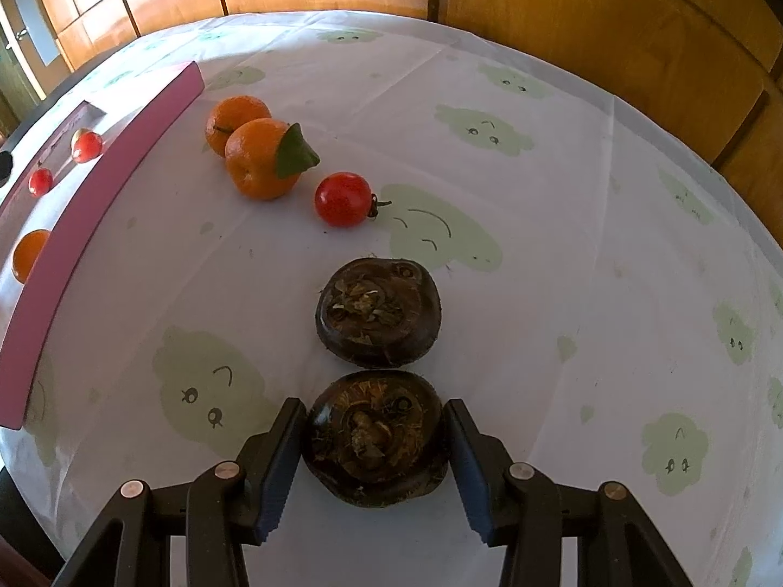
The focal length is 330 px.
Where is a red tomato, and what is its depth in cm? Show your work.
Location: (343, 199)
Endpoints: (317, 214), (369, 186)
Size in the image = √((369 − 317)² + (214 − 186)²) = 59 px
Physical size ≈ 2.6 cm
Depth = focal length × physical size ÷ size in the image = 330 × 2.6 ÷ 59 = 14.5 cm
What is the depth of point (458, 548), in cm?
10.2
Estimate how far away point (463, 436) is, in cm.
9.1
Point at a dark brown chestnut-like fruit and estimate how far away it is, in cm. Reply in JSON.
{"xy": [374, 437], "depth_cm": 9.4}
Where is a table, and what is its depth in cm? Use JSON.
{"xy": [597, 209], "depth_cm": 16.2}
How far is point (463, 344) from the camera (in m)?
0.133
